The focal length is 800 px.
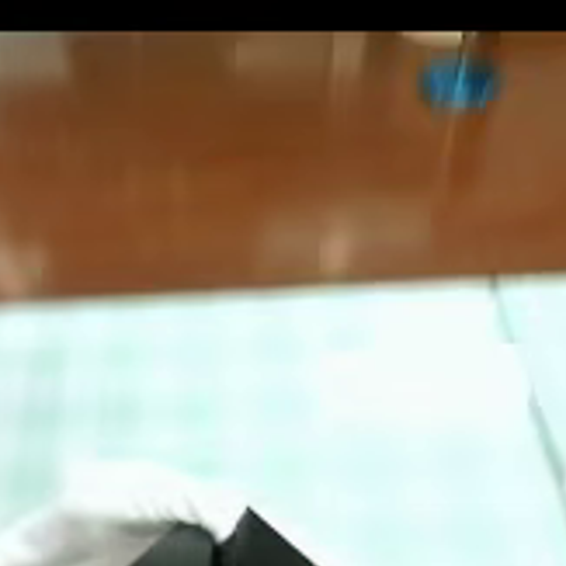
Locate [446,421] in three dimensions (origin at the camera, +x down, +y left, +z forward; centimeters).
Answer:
(11.9, -13.9, 68.4)

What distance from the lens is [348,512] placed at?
61.9cm

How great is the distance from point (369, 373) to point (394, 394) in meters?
0.031

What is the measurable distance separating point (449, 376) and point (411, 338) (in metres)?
0.055

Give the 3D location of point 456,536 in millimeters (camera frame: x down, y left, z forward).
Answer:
(193, -132, 604)

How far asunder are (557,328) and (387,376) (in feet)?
0.565

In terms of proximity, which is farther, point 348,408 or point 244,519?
point 348,408

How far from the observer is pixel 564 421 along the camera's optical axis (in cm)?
68.5

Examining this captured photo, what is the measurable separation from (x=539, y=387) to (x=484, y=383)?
0.154ft

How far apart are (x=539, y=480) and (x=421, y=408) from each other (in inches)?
4.35

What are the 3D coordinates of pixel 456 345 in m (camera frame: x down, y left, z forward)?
(0.058, -0.159, 0.748)

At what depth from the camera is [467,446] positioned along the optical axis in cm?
66.6

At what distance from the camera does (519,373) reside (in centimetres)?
72.4

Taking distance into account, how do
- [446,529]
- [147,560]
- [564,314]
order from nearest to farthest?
[147,560]
[446,529]
[564,314]

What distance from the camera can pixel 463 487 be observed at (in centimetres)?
63.6

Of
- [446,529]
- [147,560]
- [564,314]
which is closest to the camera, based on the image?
[147,560]

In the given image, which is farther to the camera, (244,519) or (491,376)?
(491,376)

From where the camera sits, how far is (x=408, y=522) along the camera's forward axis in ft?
2.010

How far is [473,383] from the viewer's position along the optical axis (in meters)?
0.714

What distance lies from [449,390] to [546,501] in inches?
4.95

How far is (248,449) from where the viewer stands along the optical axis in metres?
0.659

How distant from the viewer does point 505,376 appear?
2.364ft

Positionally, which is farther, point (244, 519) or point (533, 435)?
point (533, 435)
